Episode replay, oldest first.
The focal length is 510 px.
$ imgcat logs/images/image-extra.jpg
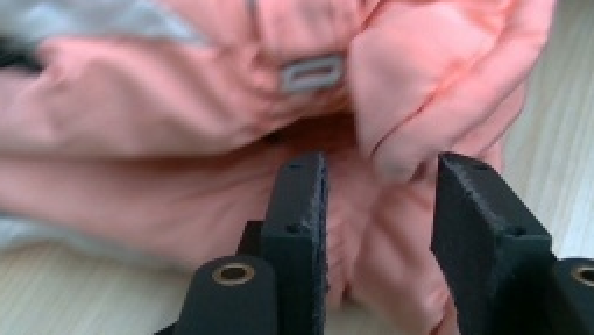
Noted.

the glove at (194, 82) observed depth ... 135 millimeters
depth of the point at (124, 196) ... 158 millimeters
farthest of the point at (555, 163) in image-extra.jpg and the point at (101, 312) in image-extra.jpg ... the point at (555, 163) in image-extra.jpg
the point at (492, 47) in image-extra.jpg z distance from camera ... 125 millimeters
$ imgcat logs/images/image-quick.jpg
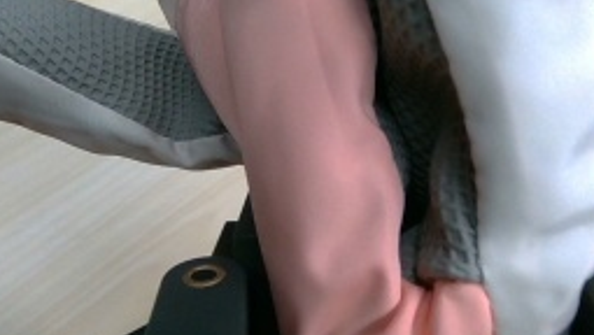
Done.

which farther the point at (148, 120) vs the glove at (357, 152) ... the point at (148, 120)
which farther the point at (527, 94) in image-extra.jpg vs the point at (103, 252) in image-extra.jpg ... the point at (527, 94) in image-extra.jpg
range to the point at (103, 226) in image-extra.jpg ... 158 millimeters
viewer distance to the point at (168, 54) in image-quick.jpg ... 88 millimeters
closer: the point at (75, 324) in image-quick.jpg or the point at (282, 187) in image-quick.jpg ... the point at (282, 187) in image-quick.jpg
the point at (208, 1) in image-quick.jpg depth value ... 72 millimeters
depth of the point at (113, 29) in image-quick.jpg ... 87 millimeters
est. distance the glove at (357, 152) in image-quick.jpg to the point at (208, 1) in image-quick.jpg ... 31 millimeters
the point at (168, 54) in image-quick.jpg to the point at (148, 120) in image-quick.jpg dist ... 13 millimeters
